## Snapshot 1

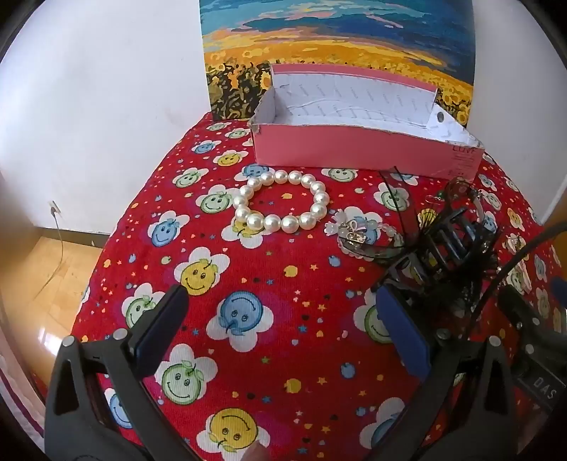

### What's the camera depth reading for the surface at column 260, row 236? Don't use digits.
Sixteen centimetres

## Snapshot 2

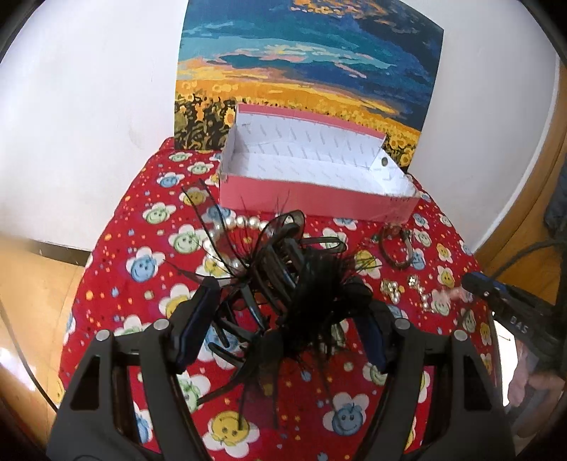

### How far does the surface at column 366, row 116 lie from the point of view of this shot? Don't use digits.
Thirty-five centimetres

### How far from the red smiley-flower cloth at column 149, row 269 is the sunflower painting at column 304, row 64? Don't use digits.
Thirty-six centimetres

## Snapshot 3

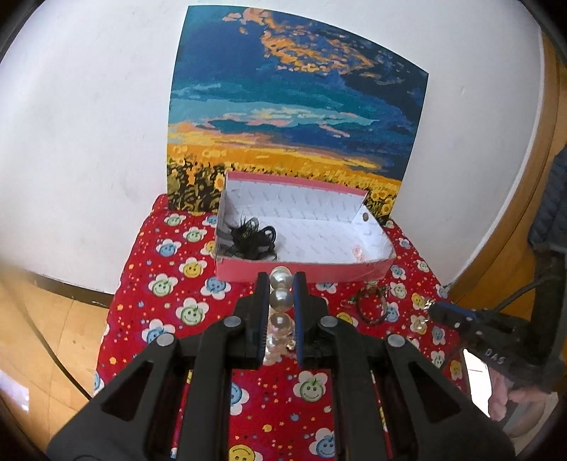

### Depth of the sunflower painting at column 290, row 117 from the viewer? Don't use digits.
Thirty-three centimetres

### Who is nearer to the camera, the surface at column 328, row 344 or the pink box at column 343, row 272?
The surface at column 328, row 344

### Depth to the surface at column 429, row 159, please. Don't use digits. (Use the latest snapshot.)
Forty-six centimetres

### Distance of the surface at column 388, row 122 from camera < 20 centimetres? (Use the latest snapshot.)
No

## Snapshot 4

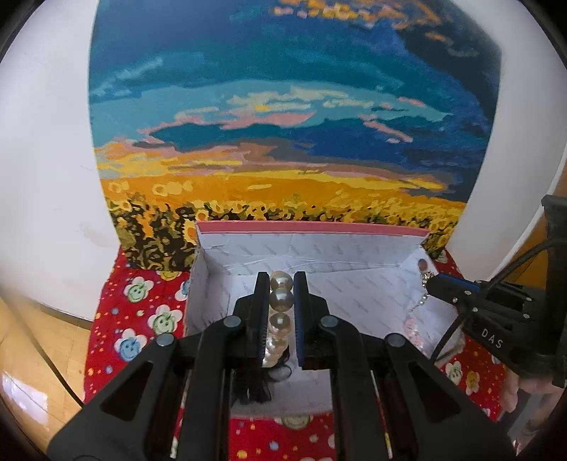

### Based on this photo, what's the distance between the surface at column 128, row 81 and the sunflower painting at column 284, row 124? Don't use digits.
Fourteen centimetres

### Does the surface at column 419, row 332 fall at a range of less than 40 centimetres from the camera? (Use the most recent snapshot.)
Yes

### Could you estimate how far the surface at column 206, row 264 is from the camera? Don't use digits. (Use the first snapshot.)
Fifteen centimetres

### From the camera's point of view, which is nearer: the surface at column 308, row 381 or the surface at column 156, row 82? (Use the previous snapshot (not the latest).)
The surface at column 308, row 381

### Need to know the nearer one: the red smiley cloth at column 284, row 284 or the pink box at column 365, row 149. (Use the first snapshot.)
The red smiley cloth

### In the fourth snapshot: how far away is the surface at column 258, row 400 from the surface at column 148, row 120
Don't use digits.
Twenty-six centimetres

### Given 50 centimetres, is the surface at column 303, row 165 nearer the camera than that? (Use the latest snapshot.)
Yes

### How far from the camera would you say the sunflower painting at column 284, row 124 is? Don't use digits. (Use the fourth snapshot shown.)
Seventeen centimetres

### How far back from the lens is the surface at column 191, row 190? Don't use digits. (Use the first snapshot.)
Twenty centimetres

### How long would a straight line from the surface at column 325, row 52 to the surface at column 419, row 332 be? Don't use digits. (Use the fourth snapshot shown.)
Thirty-one centimetres

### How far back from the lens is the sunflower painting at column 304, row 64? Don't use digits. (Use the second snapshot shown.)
Twenty-eight centimetres

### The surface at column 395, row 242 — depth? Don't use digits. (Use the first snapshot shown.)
Fifteen centimetres

